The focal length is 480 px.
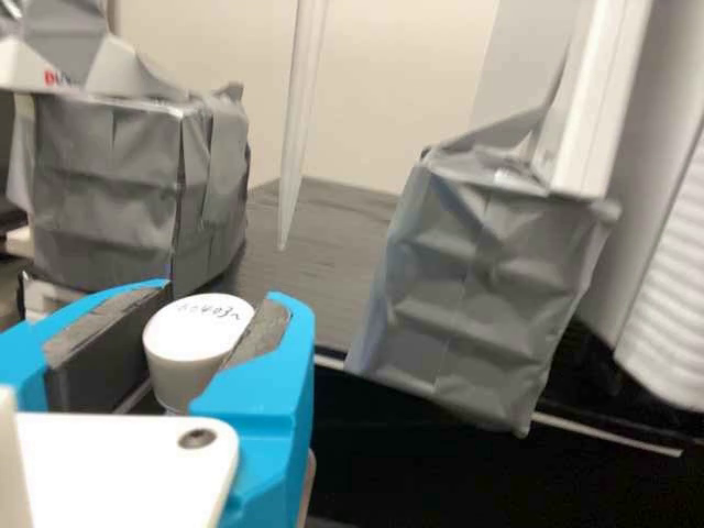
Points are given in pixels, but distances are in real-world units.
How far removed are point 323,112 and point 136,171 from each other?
20.27 inches

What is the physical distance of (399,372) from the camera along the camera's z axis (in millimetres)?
238

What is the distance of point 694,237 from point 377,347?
139 millimetres

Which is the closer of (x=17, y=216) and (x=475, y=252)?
(x=475, y=252)

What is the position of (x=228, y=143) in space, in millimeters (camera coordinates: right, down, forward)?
(-78, -77, 306)

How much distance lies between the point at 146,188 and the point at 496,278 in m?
0.187

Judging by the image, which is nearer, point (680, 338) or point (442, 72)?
point (680, 338)

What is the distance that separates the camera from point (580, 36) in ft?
0.642

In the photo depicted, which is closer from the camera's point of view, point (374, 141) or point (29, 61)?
point (29, 61)

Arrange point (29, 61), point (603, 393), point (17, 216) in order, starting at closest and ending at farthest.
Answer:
point (29, 61)
point (603, 393)
point (17, 216)

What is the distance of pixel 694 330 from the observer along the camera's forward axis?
18.5cm

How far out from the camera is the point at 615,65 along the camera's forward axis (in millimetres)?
180

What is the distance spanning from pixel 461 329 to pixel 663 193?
0.339 feet

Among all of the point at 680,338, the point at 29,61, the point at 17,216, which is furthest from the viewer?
the point at 17,216

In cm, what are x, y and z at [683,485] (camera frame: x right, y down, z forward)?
(17.6, 11.7, 25.7)

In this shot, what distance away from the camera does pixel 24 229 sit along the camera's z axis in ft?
1.053

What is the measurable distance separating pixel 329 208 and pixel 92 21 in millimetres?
340

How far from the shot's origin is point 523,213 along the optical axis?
0.655 ft

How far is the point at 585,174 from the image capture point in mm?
184

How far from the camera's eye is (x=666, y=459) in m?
0.255

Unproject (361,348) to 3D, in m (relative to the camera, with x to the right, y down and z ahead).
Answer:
(0.005, 0.042, 0.239)

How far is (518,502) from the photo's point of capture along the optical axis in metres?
0.271

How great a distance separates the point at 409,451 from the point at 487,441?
0.044 metres
